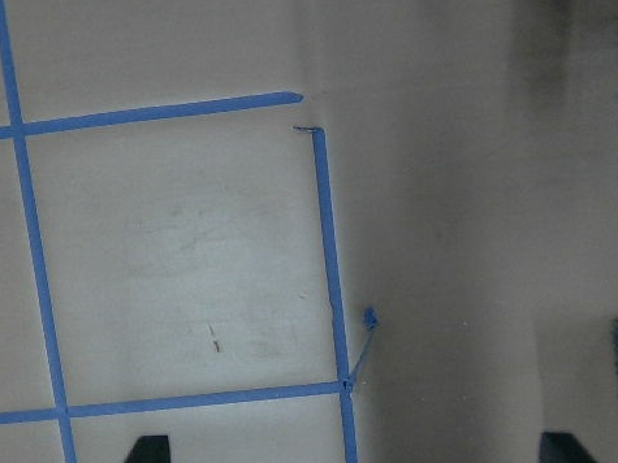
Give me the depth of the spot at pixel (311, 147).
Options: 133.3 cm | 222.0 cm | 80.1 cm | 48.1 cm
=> 48.1 cm
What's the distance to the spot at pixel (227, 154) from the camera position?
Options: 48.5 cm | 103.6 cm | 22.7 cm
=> 48.5 cm
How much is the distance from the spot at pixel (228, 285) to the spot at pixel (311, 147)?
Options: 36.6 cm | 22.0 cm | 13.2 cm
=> 13.2 cm
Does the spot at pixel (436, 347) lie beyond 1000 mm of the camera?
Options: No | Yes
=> No
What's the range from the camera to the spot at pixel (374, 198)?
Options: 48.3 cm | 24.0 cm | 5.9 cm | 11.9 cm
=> 48.3 cm
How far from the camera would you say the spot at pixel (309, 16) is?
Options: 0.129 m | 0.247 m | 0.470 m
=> 0.470 m
